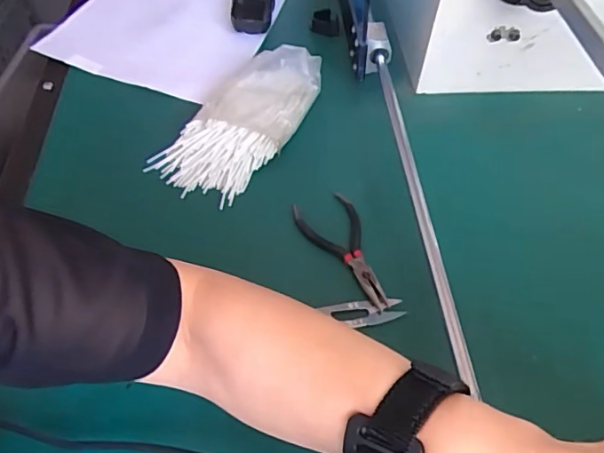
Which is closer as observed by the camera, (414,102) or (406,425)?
(406,425)

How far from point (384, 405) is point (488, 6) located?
47.0 cm

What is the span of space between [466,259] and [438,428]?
0.447 meters

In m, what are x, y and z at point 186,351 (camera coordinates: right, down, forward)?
(-0.065, 0.071, 0.292)

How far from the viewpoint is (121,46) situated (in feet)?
2.131

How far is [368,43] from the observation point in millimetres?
578

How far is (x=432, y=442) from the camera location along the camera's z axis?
213 mm

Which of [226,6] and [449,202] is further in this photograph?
[226,6]

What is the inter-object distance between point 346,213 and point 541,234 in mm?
265

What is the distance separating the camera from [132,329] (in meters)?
0.267

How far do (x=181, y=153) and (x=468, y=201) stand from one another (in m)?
0.347

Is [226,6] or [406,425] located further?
[226,6]

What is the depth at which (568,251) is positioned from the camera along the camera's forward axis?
595 mm

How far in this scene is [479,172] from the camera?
0.631 meters

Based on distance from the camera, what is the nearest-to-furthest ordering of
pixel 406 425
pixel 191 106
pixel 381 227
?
pixel 406 425 < pixel 381 227 < pixel 191 106

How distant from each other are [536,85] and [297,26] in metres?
0.319

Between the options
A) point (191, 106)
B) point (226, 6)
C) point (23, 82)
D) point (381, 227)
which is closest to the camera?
point (381, 227)

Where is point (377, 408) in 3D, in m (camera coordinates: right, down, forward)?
(0.033, 0.081, 0.230)

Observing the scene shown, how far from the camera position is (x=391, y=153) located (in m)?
0.555

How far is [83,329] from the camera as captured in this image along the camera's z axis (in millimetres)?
255

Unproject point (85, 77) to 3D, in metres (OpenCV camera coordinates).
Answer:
(-0.257, -0.177, 0.616)

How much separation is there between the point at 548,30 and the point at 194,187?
16.70 inches

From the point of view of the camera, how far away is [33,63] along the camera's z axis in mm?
1069
